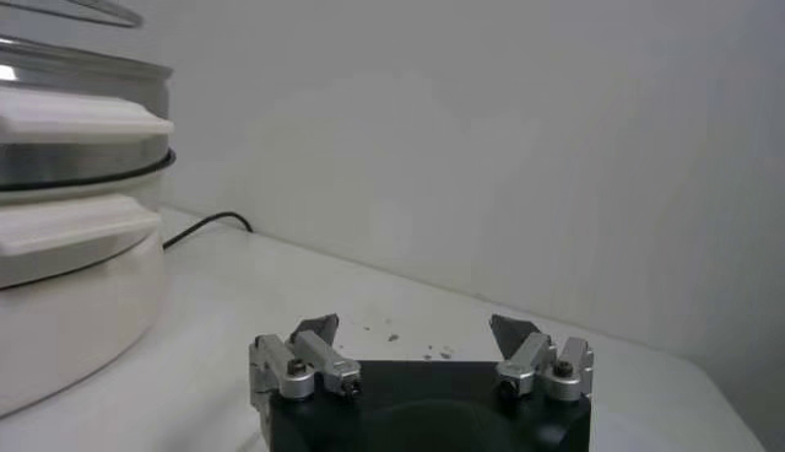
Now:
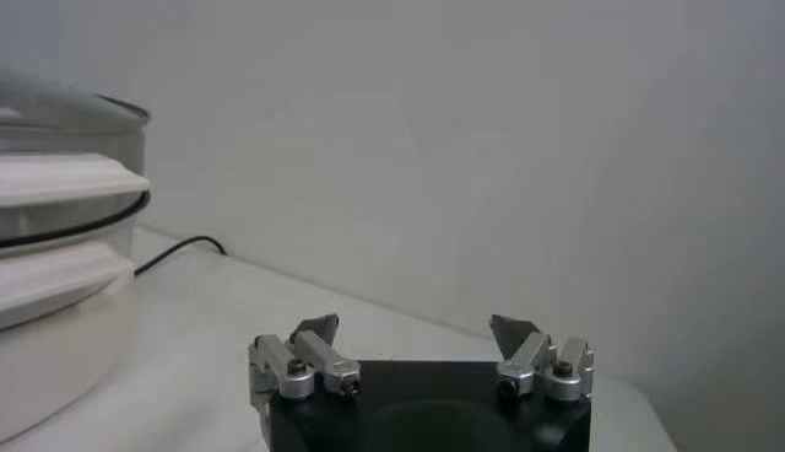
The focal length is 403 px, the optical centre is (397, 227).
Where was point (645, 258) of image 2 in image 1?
[703, 220]
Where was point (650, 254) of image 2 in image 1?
[709, 216]
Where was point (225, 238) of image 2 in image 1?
[251, 215]
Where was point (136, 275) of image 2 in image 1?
[164, 248]
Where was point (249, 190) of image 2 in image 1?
[274, 164]
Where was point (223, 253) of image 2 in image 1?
[250, 230]
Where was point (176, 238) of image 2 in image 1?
[202, 215]
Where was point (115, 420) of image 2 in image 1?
[147, 387]
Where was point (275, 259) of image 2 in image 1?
[302, 235]
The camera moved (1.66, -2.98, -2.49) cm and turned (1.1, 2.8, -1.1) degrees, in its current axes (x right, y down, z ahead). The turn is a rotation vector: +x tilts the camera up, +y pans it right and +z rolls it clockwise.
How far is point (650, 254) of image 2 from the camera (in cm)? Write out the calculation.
Same point in image 1: (709, 216)
Lens distortion: small
Corrected for the turn = (709, 216) rotated by (-1.1, -2.8, 1.1) degrees = (679, 230)
Disparity in x = 679 - 650 = 29 px
Pixels from centre = 679 - 397 = 282 px
Depth = (focal length · move right - pixels from centre · move ahead) / disparity = (403 · 1.66 - 282 · (-2.49)) / 29 = (668.98 - (-702.18)) / 29 = 1371.16 / 29 = 47.3 cm
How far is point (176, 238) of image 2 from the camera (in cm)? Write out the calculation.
Same point in image 1: (202, 215)
Lens distortion: small
Corrected for the turn = (202, 215) rotated by (-1.1, -2.8, 1.1) degrees = (177, 219)
Disparity in y = 219 - 238 = -19 px
Pixels from centre = 219 - 227 = -8 px
Depth = (focal length · move down - pixels from centre · move ahead) / disparity = (403 · (-2.98) - (-8) · (-2.49)) / (-19) = (-1200.94 - 19.92) / (-19) = -1220.86 / (-19) = 64.3 cm
